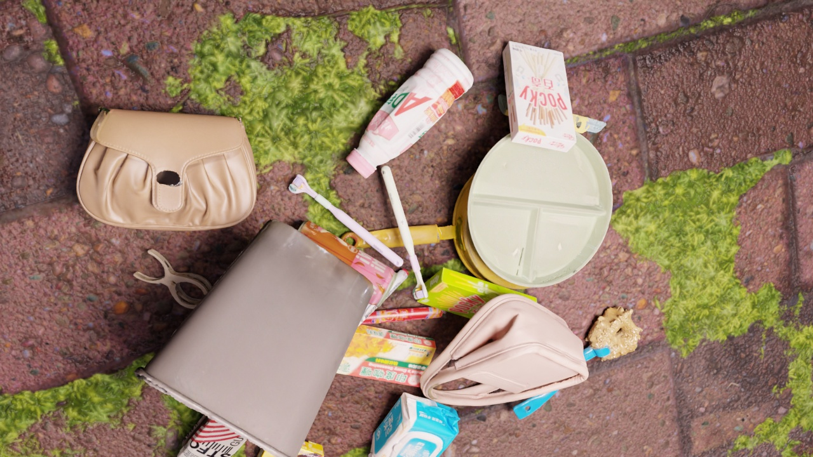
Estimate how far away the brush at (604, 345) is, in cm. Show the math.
Edge pixels: (521, 418), (631, 309)
Physical span across the line of sight ≈ 24.7 cm
Span in the image = √((631 - 521)² + (418 - 309)²) = 155 px
Focal length ≈ 580 px
Distance = focal length × physical span / span in the image = 580 × 24.7 / 155 = 92.4 cm
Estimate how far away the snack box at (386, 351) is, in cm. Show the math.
Edge pixels: (347, 348), (428, 365)
Physical span across the line of sight ≈ 12.2 cm
Span in the image = √((428 - 347)² + (365 - 348)²) = 83 px
Distance = focal length × physical span / span in the image = 580 × 12.2 / 83 = 85.3 cm
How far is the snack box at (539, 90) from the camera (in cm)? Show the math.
Edge pixels: (533, 46), (543, 148)
Physical span across the line of sight ≈ 13.9 cm
Span in the image = √((543 - 533)² + (148 - 46)²) = 102 px
Distance = focal length × physical span / span in the image = 580 × 13.9 / 102 = 79.0 cm
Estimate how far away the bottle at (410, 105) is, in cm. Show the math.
Edge pixels: (462, 60), (355, 169)
Physical span across the line of sight ≈ 20.5 cm
Span in the image = √((462 - 355)² + (169 - 60)²) = 153 px
Distance = focal length × physical span / span in the image = 580 × 20.5 / 153 = 77.7 cm
